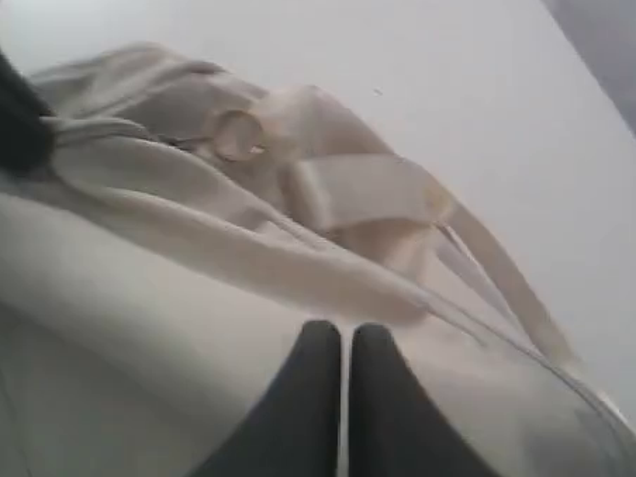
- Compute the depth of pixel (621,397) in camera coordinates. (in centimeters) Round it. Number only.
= 42
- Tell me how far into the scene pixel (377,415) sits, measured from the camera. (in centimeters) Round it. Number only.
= 9
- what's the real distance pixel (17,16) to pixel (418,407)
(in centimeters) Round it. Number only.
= 59
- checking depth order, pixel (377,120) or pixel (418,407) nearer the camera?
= pixel (418,407)
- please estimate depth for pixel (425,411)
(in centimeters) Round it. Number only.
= 9
